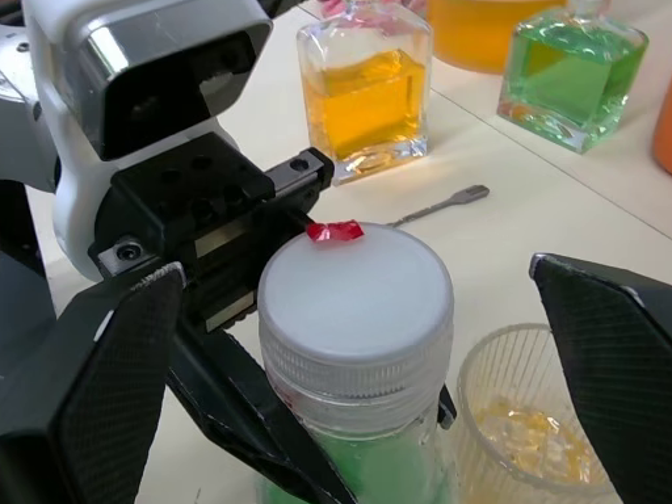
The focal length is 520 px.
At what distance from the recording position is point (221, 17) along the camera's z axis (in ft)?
0.325

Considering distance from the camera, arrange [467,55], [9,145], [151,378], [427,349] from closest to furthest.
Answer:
[151,378]
[427,349]
[9,145]
[467,55]

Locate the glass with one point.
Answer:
(533, 437)

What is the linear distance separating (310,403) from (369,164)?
1.124ft

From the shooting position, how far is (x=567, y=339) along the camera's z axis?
0.311ft

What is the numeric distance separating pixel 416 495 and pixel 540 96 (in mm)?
396

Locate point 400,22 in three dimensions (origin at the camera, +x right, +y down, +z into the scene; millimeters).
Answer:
(47, -168, 372)

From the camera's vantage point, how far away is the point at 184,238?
0.126 m

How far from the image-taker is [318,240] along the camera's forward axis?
13.1cm

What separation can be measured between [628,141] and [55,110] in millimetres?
467

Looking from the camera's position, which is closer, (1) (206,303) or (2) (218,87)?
(2) (218,87)

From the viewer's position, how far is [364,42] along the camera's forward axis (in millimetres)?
375

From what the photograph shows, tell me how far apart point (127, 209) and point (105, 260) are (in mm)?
15

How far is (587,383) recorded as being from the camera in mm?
88

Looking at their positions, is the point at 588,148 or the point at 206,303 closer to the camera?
the point at 206,303

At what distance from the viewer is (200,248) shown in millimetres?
132

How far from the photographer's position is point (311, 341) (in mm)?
104

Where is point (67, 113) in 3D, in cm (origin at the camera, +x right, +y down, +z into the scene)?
(-6.4, -3.3, 11.6)
